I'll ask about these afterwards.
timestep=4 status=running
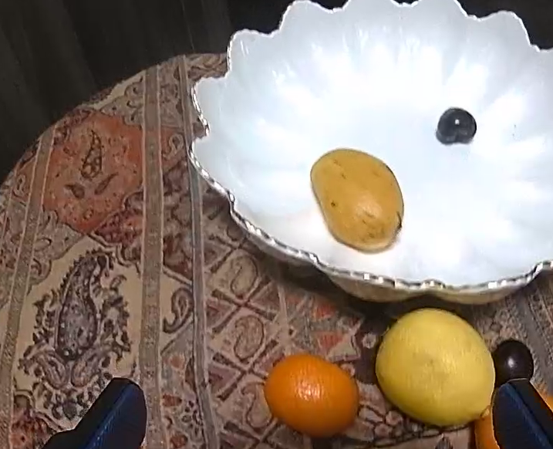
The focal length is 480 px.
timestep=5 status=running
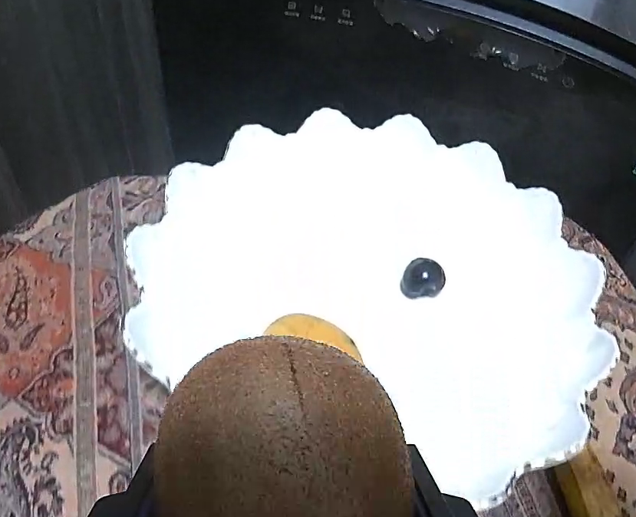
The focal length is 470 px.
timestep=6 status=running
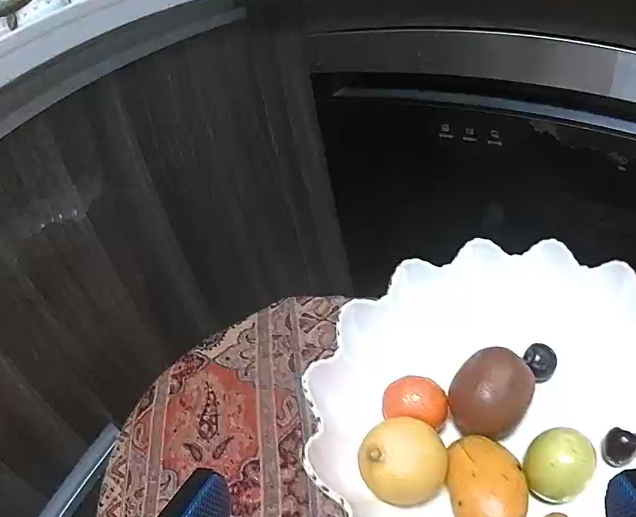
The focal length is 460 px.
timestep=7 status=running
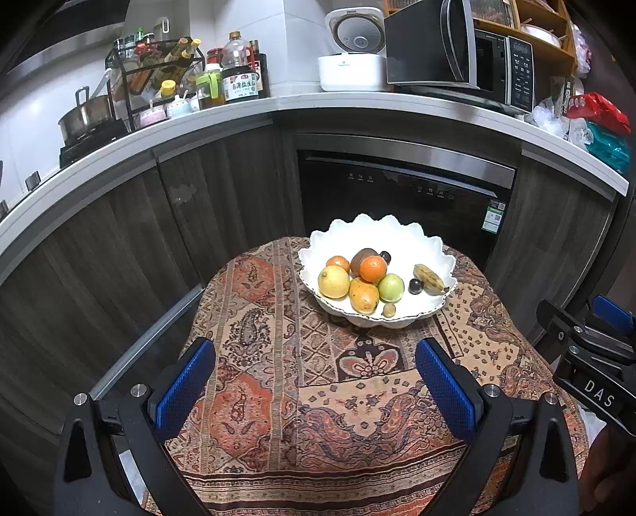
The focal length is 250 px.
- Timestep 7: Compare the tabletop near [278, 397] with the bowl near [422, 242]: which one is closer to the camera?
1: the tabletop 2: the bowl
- 1
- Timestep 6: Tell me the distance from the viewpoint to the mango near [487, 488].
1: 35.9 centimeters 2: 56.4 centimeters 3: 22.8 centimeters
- 3
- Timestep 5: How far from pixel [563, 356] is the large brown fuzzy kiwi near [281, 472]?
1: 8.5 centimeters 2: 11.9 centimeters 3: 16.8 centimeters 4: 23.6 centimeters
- 4
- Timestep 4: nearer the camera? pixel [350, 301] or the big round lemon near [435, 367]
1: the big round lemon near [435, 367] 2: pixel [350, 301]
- 1
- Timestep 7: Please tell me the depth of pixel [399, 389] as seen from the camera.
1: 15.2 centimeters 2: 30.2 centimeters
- 2
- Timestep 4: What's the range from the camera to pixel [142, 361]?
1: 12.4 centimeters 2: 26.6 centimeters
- 2
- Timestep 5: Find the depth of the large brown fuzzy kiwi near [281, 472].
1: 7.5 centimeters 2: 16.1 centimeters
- 1
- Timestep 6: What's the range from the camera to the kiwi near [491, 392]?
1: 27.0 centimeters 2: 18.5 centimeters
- 1
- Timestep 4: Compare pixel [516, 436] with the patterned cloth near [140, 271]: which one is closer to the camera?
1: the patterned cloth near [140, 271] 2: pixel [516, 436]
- 2
